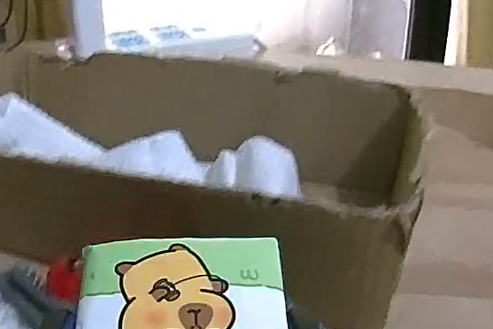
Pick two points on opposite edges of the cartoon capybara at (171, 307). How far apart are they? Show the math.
Physical size ≈ 2.3 cm
Opposite edges: (123, 310), (232, 304)
Size in pixels = sqrt((232 - 123)^2 + (310 - 304)^2) = 109 px
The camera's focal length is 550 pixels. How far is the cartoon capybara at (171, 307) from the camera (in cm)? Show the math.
Distance = focal length * physical size / size in pixels = 550 * 2.3 / 109 = 11.6 cm
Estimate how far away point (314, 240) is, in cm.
19.3
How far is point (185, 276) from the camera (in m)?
0.12
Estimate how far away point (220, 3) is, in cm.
249.1
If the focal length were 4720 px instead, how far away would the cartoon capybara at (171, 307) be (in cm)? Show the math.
Distance = focal length * physical size / size in pixels = 4720 * 2.3 / 109 = 99.6 cm
